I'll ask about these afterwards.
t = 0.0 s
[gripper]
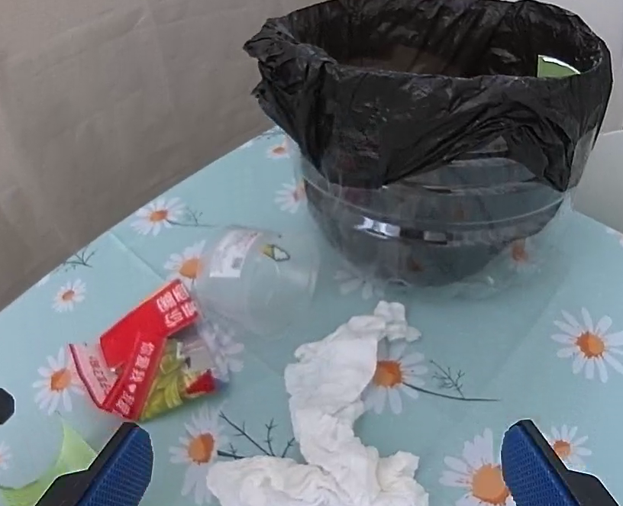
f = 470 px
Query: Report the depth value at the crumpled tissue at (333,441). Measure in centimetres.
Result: 25.6
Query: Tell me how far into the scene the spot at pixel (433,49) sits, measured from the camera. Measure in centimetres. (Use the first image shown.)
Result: 41.6
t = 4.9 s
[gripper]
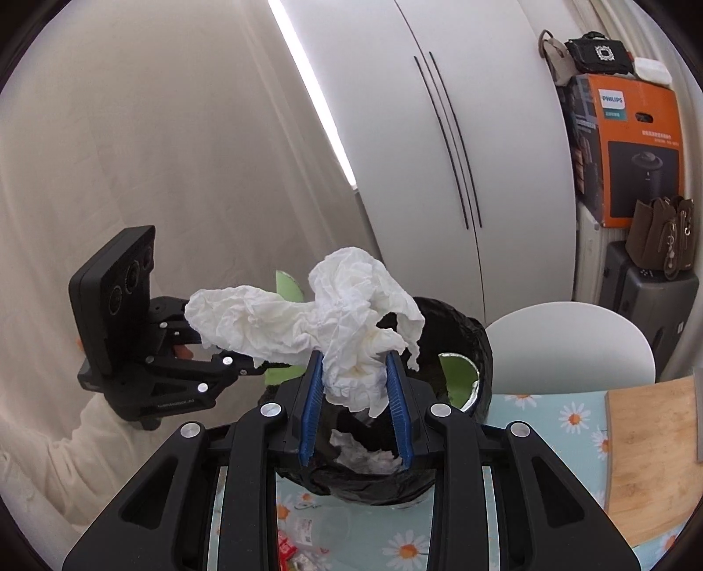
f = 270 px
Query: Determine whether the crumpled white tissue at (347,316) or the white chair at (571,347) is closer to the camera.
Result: crumpled white tissue
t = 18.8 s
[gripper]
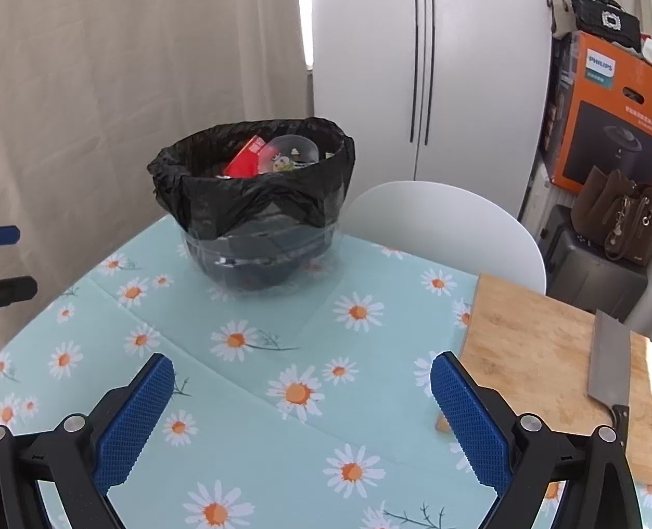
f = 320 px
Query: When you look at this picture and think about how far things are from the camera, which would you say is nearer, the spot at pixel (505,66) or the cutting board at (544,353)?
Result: cutting board at (544,353)
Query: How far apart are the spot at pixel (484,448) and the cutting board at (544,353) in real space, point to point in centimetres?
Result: 35.3
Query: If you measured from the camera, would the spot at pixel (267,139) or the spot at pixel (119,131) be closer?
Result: spot at pixel (267,139)
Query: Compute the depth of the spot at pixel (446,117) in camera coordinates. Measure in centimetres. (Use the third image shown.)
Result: 113.1
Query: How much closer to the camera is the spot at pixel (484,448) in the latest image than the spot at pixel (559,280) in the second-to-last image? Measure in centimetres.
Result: 95.2
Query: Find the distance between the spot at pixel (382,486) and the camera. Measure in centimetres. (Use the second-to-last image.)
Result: 15.9
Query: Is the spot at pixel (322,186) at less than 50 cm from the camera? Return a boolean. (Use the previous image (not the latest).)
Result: False
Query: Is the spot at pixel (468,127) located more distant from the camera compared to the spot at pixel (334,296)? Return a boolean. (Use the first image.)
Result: False
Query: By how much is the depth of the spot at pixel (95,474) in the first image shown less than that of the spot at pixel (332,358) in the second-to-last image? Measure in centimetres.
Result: 3.1
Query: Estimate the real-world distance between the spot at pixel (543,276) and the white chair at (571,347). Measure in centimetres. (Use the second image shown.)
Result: 92.3
